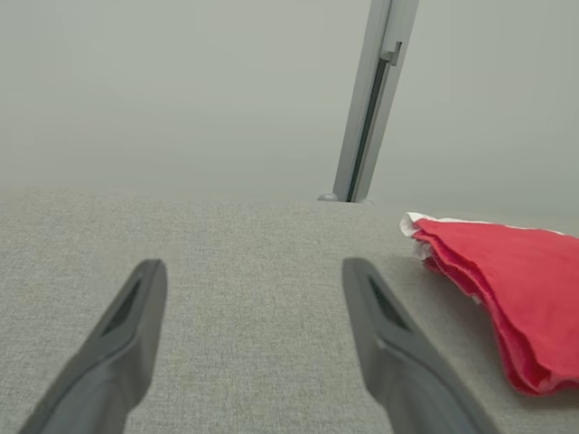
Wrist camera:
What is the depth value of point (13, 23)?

It's roughly 64 cm from the lens.

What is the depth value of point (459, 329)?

It's roughly 29 cm from the lens.

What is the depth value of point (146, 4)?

It's roughly 65 cm from the lens.

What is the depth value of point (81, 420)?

It's roughly 6 cm from the lens.

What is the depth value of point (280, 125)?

It's roughly 75 cm from the lens.

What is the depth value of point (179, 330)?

It's roughly 26 cm from the lens.

